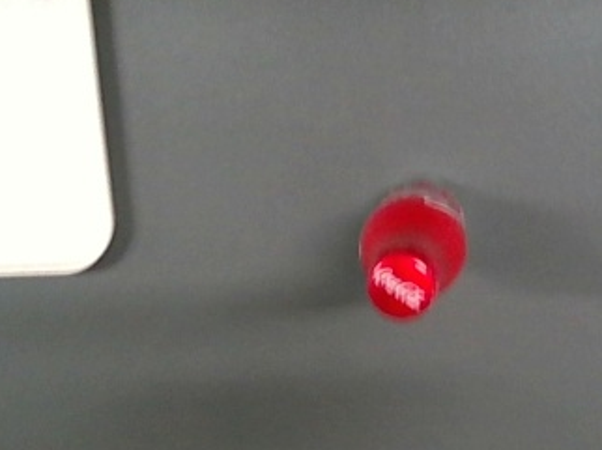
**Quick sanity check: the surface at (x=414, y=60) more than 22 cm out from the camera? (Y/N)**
Y

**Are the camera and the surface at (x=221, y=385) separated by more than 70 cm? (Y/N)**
N

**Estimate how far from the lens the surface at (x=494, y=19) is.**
about 41.6 cm

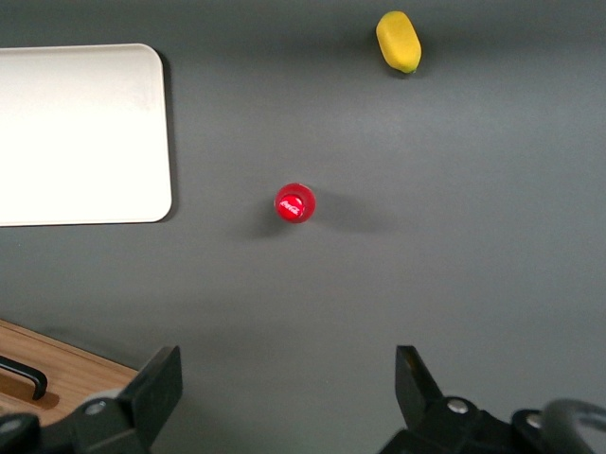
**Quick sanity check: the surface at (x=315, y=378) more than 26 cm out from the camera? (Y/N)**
Y

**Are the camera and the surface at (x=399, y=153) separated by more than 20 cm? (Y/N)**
Y

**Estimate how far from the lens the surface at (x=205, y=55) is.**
about 54.7 cm

